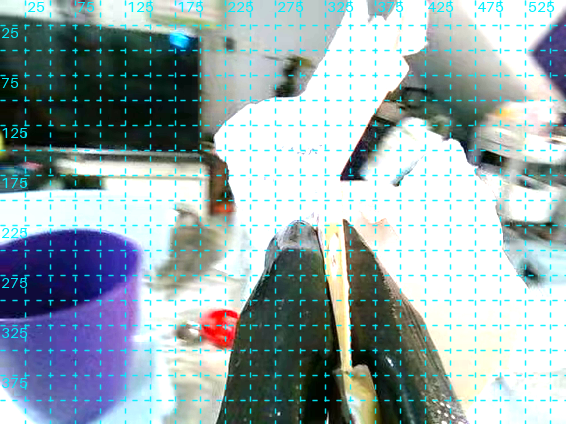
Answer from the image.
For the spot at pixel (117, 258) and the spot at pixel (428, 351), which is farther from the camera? The spot at pixel (117, 258).
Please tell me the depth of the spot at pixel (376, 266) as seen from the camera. 6.8 cm.
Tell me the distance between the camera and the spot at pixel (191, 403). 85.8 cm.
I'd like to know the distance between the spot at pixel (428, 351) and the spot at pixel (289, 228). 3.9 cm.
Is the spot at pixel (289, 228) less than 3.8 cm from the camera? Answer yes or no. No.
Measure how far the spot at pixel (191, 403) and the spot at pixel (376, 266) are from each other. 94.1 cm.
